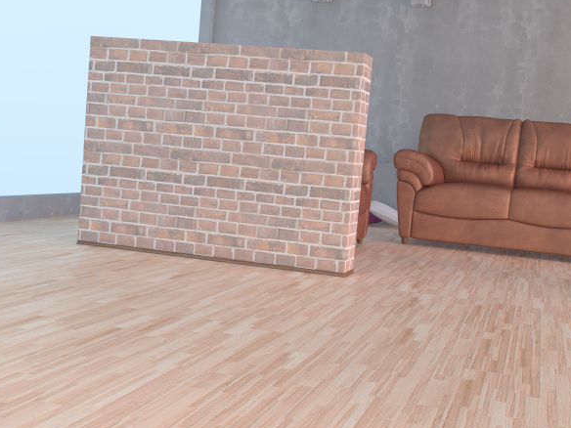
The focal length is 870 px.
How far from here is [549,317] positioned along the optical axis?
3.47 m

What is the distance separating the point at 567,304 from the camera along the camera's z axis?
12.6 feet

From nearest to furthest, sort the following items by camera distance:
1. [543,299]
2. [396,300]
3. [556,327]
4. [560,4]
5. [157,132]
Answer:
1. [556,327]
2. [396,300]
3. [543,299]
4. [157,132]
5. [560,4]

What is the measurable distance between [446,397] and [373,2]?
19.7 ft

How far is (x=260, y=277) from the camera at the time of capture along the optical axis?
3.90 meters

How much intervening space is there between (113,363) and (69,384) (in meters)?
0.23

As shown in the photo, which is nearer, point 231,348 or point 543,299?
point 231,348

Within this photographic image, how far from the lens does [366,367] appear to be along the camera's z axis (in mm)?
2382

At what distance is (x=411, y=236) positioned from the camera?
5.94 m

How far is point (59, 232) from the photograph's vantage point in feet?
16.2

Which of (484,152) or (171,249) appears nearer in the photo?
(171,249)

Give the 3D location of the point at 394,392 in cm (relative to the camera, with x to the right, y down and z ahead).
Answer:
(27, 45, 215)

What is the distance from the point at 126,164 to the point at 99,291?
1.32 metres

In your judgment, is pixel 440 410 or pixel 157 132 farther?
pixel 157 132

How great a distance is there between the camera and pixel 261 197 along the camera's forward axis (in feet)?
13.8

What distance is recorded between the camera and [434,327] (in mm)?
3041

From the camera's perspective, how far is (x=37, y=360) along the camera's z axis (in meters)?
2.19

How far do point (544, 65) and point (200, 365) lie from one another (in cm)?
581

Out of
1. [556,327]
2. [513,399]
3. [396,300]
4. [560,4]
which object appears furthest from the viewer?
[560,4]

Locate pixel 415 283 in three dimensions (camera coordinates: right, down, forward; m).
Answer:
(0.62, 0.33, 4.09)

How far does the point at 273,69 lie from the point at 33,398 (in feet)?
8.46

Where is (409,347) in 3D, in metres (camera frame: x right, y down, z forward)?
(0.39, 0.42, 2.69)

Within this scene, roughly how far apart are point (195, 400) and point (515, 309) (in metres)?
2.01
